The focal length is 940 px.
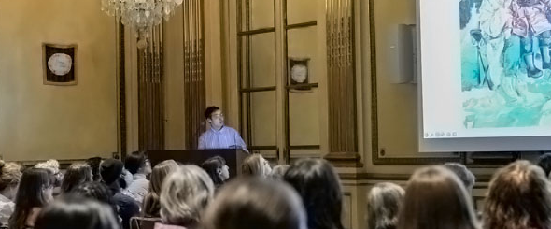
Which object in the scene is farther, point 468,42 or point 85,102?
point 85,102

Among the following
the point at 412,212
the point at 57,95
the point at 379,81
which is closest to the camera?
the point at 412,212

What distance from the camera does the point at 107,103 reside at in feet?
35.3

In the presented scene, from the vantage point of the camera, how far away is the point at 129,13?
8.38 metres

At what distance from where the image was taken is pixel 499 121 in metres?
7.57

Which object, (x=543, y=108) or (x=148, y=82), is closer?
(x=543, y=108)

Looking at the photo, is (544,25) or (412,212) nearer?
(412,212)

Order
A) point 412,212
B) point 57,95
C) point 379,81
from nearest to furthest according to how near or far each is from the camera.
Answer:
point 412,212 → point 379,81 → point 57,95

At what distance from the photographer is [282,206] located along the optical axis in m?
1.69

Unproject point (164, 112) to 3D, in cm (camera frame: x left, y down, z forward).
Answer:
(125, -2, 1063)

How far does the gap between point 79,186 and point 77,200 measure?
2877mm

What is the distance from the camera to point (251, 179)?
1770mm

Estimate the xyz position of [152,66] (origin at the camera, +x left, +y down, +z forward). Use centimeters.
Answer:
(139, -54, 1063)

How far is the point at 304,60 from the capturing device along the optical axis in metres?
9.93

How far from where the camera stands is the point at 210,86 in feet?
33.9

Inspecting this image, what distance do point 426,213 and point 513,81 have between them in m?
5.47

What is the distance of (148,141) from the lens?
10.6 meters

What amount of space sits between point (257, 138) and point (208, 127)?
0.78m

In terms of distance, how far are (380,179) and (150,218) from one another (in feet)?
14.2

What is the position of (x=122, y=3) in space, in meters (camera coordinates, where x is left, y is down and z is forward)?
(1.36, -0.99, 8.35)

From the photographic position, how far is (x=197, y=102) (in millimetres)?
10344

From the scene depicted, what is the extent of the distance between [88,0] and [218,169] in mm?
4578

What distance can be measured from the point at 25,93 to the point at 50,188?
510 cm
